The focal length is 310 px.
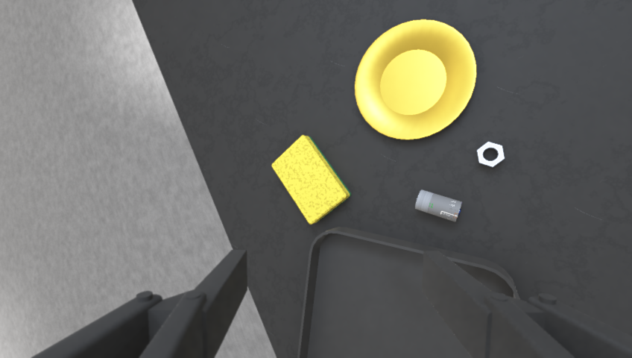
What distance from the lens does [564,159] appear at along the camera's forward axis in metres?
0.34

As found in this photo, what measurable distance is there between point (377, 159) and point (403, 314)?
0.704 ft

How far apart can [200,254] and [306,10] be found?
158.9 cm

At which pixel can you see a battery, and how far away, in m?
(438, 205), 0.377 m

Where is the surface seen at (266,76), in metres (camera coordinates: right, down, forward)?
(-0.083, -0.171, 0.518)

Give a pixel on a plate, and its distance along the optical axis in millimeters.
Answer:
(415,79), 406 millimeters

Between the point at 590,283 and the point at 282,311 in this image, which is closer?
the point at 590,283

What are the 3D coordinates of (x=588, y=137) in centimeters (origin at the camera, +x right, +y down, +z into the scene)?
(29.2, -4.4, 33.2)

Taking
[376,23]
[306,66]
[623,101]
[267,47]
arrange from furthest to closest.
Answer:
[267,47] > [306,66] > [376,23] > [623,101]

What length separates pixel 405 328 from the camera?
423mm

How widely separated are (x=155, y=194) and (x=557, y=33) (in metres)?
2.04

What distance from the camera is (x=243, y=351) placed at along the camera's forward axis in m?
1.64

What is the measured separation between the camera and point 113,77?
2.08 m

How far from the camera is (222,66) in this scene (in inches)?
22.07

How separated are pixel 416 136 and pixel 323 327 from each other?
12.55 inches

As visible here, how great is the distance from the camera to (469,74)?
369 millimetres

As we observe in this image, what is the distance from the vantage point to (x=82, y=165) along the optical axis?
2.29m

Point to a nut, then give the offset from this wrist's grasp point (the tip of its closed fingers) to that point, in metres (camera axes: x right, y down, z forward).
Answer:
(493, 146), offset (0.197, -0.082, 0.211)

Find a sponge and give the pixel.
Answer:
[311, 180]

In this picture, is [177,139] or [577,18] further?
[177,139]

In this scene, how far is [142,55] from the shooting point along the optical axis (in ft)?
6.36
